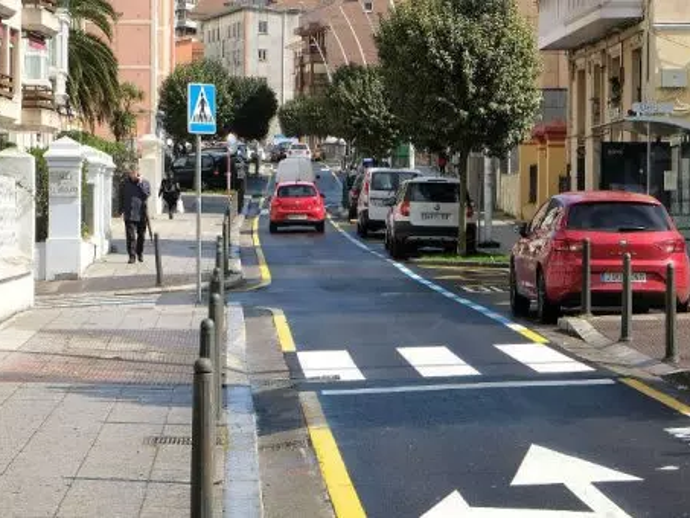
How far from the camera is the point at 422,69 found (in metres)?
38.0

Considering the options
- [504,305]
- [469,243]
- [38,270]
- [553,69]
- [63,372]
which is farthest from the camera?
[553,69]

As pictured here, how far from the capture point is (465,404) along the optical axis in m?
13.3

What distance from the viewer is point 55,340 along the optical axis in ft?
59.6

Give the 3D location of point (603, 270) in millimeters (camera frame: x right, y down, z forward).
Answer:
(3184, 140, 20292)

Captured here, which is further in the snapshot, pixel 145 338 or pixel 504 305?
pixel 504 305

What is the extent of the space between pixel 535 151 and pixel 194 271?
2540 cm

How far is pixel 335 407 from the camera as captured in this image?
43.8 ft

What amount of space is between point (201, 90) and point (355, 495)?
1519 cm

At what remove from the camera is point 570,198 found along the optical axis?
21.0m

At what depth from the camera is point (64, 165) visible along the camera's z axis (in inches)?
1182

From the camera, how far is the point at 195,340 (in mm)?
18518

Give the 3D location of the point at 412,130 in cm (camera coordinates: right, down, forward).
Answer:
(159, -306, 3919)

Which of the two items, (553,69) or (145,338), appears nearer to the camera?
(145,338)

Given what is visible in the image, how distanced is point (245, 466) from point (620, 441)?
8.74ft

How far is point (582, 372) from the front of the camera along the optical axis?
50.4 ft

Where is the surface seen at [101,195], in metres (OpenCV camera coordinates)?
(-5.39, -1.40, 36.51)

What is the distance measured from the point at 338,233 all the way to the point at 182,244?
948 centimetres

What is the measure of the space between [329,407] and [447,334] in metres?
6.10

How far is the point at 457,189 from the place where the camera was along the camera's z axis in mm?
38559

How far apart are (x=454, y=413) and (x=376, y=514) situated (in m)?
3.82

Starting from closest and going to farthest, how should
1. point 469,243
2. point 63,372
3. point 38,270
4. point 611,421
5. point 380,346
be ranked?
1. point 611,421
2. point 63,372
3. point 380,346
4. point 38,270
5. point 469,243

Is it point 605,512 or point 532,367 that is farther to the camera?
point 532,367
